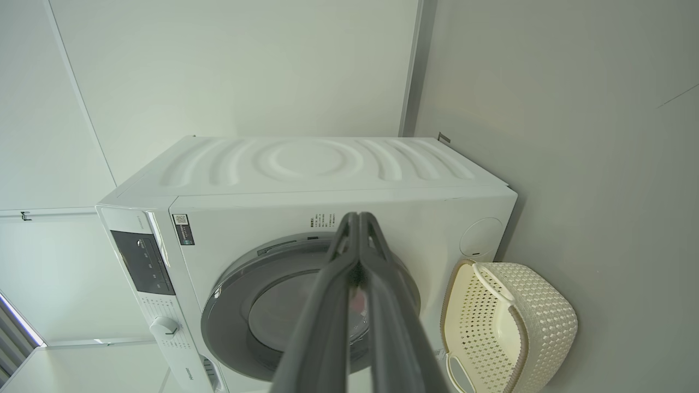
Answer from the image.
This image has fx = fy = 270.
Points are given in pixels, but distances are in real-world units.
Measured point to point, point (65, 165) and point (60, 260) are 42.1 cm apart.
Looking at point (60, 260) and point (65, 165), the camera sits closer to point (65, 165).
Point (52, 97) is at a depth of 76.8 cm.
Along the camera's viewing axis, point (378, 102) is 94.0 cm out.
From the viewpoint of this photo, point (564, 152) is 45.4 cm away.
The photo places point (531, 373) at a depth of 40.8 cm.
